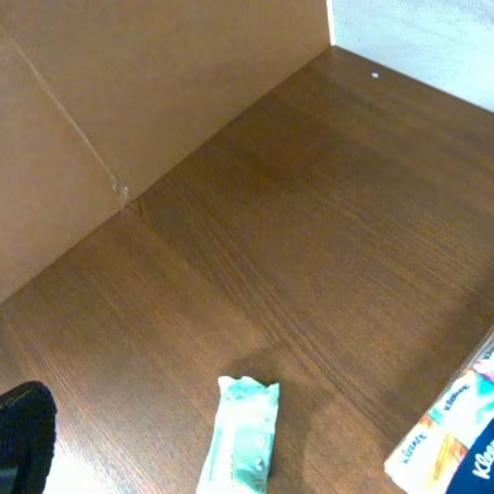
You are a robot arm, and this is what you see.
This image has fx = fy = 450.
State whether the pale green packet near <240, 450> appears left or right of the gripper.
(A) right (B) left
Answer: (B) left
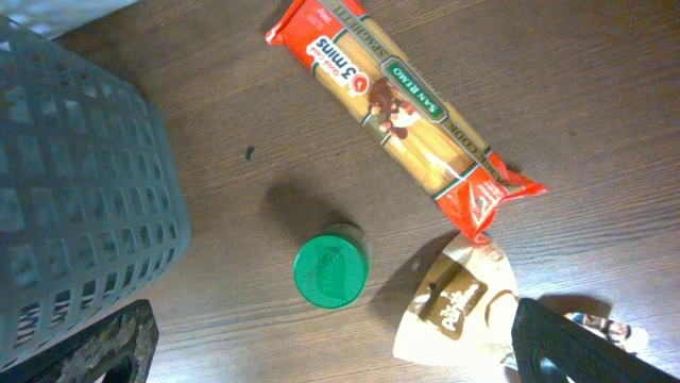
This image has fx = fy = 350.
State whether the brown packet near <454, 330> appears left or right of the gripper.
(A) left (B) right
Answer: (B) right
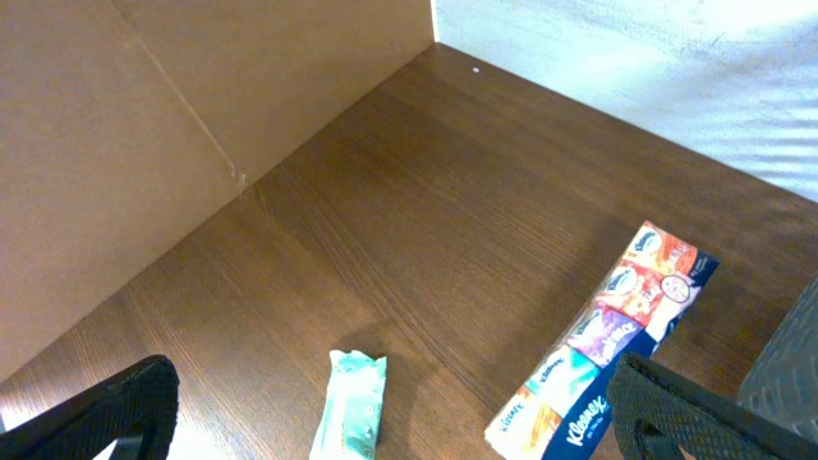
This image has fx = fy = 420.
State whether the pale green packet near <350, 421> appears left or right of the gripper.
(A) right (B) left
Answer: (B) left
